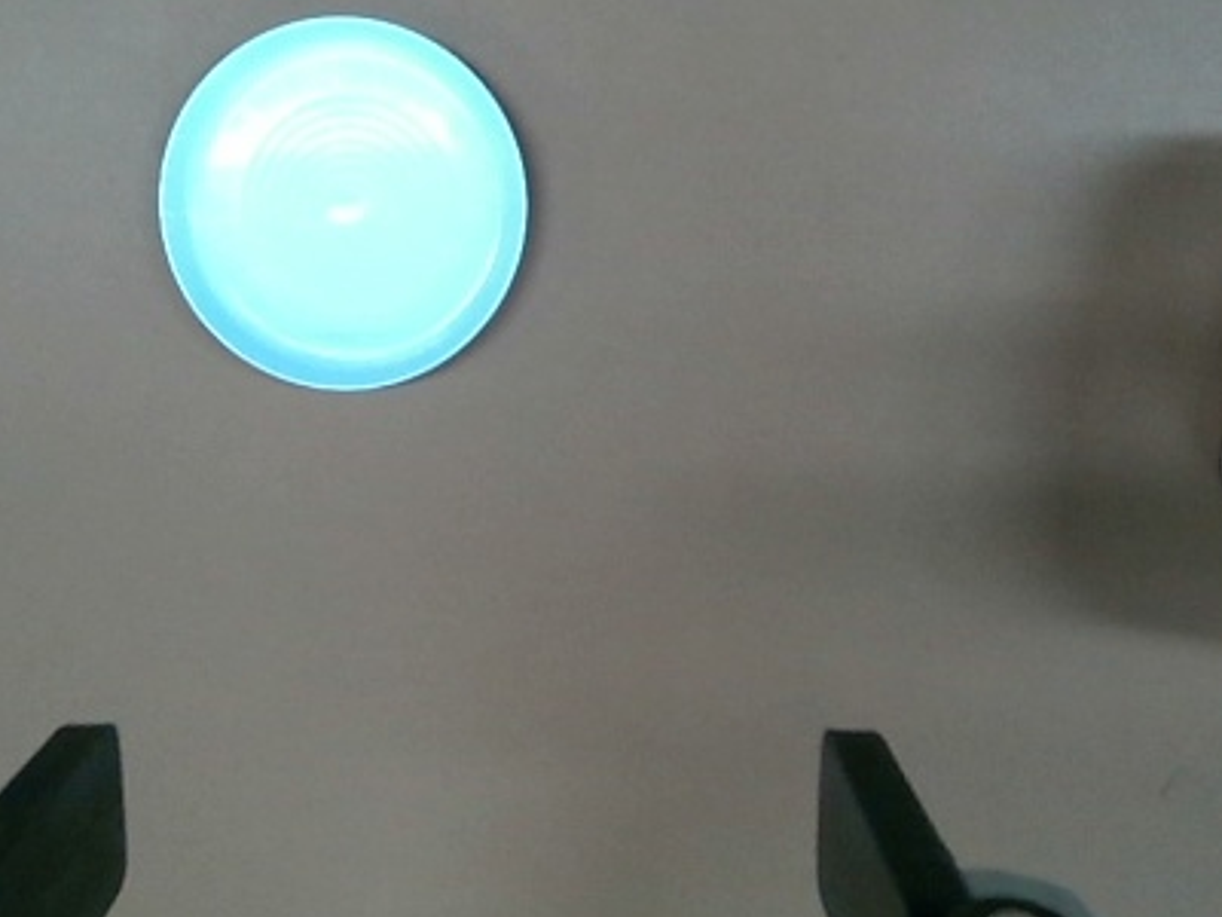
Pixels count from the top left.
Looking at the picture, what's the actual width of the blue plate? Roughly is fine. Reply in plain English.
The blue plate is roughly 188mm across.

